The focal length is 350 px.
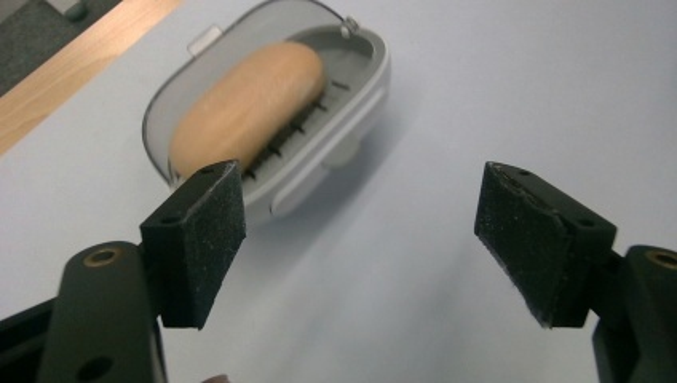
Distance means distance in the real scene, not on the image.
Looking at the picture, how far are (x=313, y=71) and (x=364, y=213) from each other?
3.33 inches

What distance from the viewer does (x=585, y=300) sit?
0.238 ft

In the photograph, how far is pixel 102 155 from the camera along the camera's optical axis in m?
0.22

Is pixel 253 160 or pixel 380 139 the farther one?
pixel 380 139

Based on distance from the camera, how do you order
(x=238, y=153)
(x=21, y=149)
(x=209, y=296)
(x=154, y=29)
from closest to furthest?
(x=209, y=296), (x=238, y=153), (x=21, y=149), (x=154, y=29)

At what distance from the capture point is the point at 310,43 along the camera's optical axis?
198 mm

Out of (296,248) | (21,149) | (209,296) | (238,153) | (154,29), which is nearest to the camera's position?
(209,296)

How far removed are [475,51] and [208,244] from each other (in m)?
0.22

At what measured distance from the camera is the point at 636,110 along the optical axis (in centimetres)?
21.7

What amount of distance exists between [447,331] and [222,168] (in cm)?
15.0

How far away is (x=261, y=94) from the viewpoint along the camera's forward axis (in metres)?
0.17

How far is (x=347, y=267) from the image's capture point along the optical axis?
0.20 metres

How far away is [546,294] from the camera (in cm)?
7.6

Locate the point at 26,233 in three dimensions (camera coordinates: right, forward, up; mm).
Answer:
(-186, 206, -26)

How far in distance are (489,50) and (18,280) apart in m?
0.32

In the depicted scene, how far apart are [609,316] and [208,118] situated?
0.533 ft

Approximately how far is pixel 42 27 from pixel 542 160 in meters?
1.53

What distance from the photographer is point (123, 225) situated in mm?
206

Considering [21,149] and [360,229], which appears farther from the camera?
[21,149]

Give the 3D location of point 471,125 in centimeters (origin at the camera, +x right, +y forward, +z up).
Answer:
(8.5, 21.7, 4.1)

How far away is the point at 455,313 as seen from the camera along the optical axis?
186 millimetres

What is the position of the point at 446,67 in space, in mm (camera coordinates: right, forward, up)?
(74, 232, 83)

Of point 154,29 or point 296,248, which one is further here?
point 154,29
